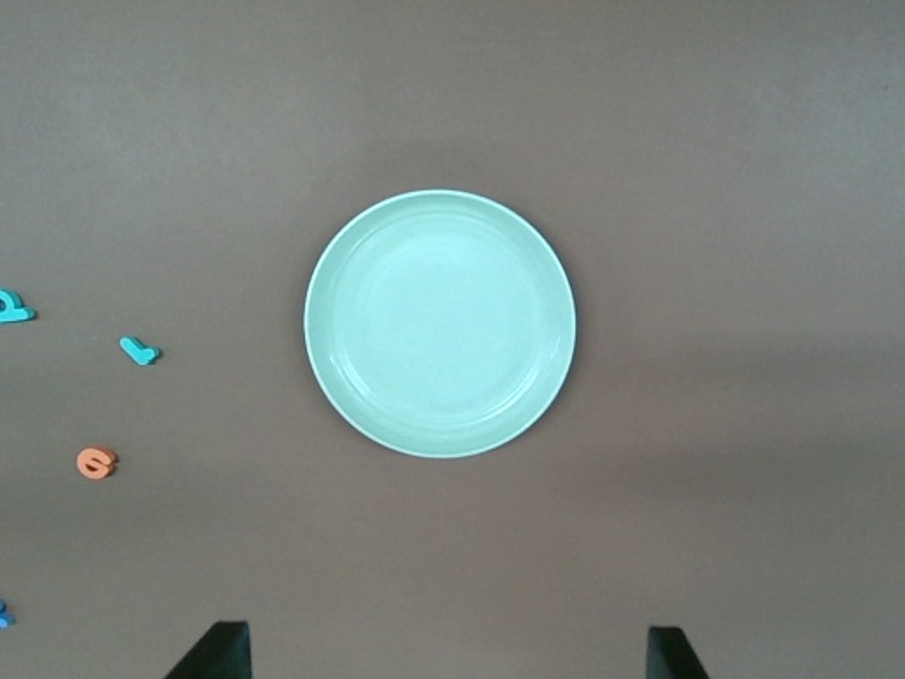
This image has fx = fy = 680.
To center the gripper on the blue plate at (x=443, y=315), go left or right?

The answer is left.

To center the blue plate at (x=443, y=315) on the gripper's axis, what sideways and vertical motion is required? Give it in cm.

The gripper should go 2.8 centimetres to the left and 8.0 centimetres up.

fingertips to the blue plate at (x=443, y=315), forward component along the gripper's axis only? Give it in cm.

35.9 centimetres.

